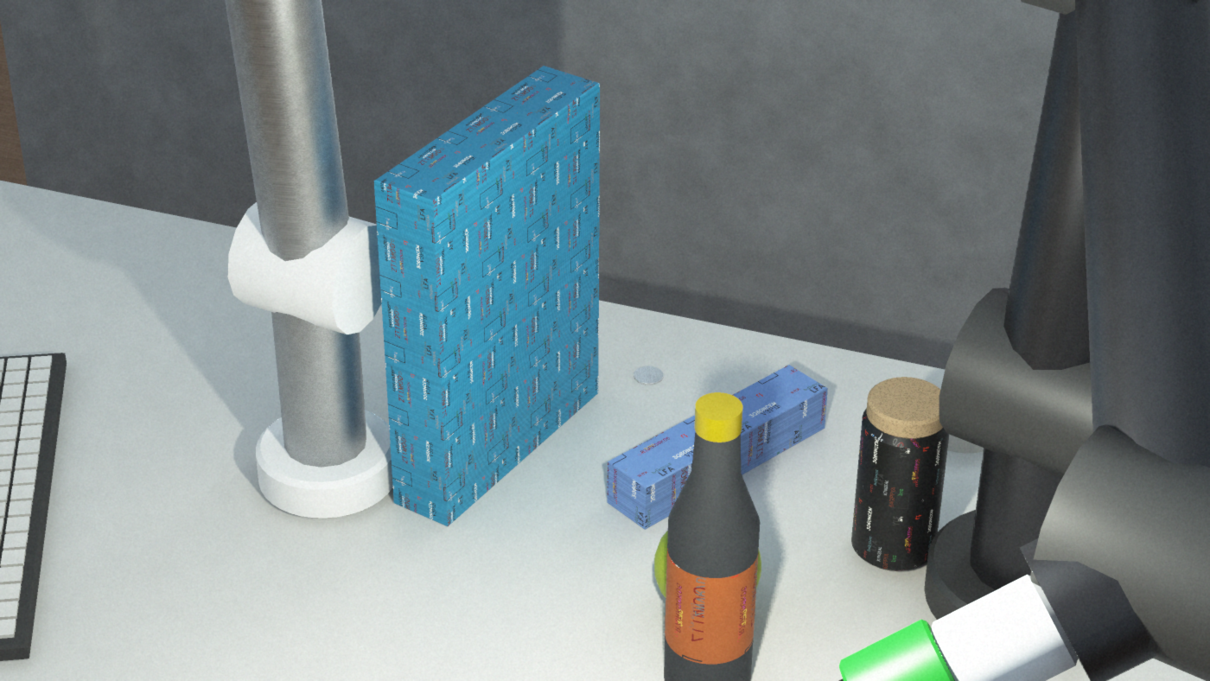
Taking depth into account, what's the distance between the jar at (899, 474) and point (613, 140)? -> 0.77 m
how far away is the jar at (899, 474) from the camera in this shot -> 1.56 m
i need the depth for point (117, 621) -> 1.56 m
Quick one: depth of the coin at (648, 375)? -> 1.81 m
Which one is farther, camera-wise: the bottle at (712, 555) or point (763, 18)? -> Point (763, 18)
